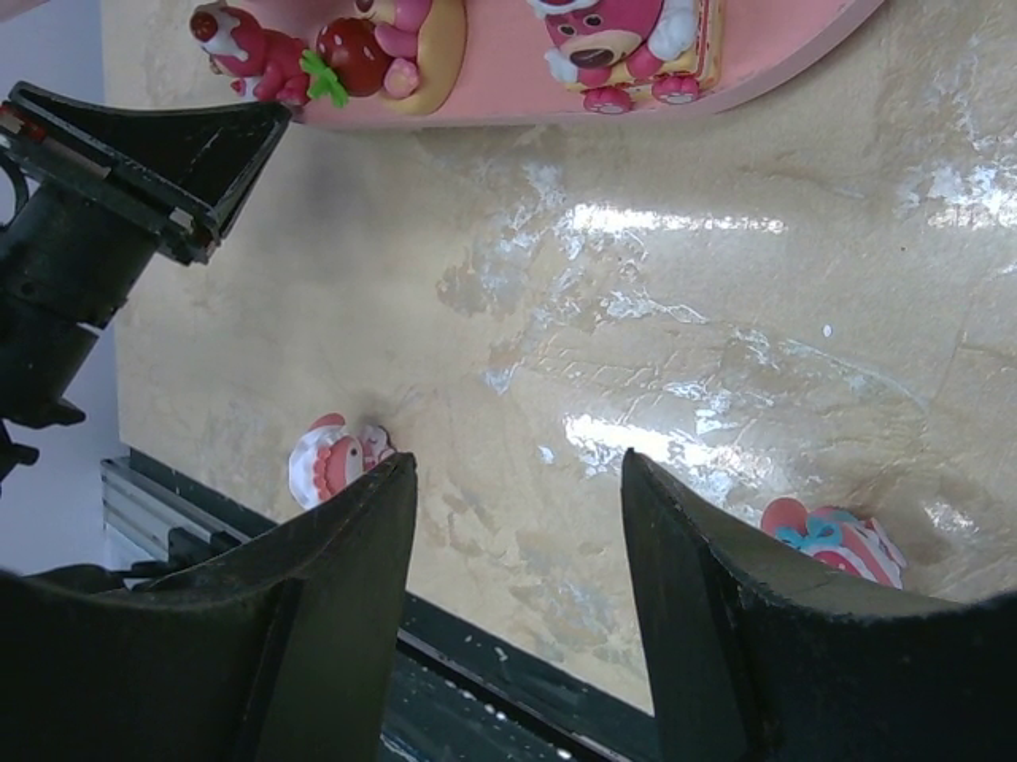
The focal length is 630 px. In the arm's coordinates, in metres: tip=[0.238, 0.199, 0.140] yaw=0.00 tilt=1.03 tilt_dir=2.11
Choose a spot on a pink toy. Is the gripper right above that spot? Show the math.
Pink toy: at (849, 543)
Where the gripper would land: (728, 424)
Gap right in the image ≈ 0.054 m
Gap up in the image ≈ -0.028 m
Image right, in the arm's axes = (cos(yaw), sin(yaw)) = (cos(0.00), sin(0.00)) = (1.000, 0.000)
Image up, in the arm's axes = (-sin(yaw), cos(yaw)) = (0.000, 1.000)
Move = gap right × image right + gap up × image up = 0.054 × (1.000, 0.000) + (-0.028) × (0.000, 1.000) = (0.054, -0.028) m
New position = tip + move = (0.238, 0.199) + (0.054, -0.028) = (0.292, 0.171) m
Length of the move = √(0.054² + (-0.028)²) = 0.061 m
Lined up (within 0.02 m)? 0.061 ≥ 0.02, so no
